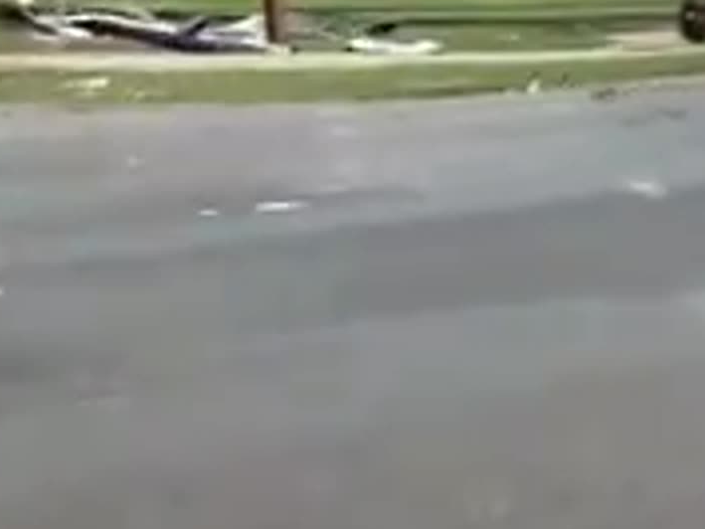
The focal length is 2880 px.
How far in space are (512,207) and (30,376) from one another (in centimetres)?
634

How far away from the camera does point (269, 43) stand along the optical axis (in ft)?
109

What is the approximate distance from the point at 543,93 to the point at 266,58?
455 centimetres

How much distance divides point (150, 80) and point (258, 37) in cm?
603

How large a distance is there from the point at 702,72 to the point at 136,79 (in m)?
5.84

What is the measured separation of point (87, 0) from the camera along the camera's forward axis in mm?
43247

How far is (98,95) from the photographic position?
1044 inches

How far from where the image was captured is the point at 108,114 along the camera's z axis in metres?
24.8

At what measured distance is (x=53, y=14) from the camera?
37278 mm

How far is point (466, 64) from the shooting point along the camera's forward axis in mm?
29983

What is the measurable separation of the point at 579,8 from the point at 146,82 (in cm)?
1682

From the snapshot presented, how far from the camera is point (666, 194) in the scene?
56.0 feet

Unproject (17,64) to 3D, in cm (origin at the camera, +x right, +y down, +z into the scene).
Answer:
(-346, -207, 2975)

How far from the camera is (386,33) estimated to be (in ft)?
119

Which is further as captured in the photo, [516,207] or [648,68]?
[648,68]

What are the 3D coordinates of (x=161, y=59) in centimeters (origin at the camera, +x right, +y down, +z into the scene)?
(-205, -220, 3092)

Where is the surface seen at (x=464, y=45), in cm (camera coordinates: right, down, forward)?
(136, -265, 3490)

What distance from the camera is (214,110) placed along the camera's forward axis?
82.4 ft

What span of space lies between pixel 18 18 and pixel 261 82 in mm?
9128
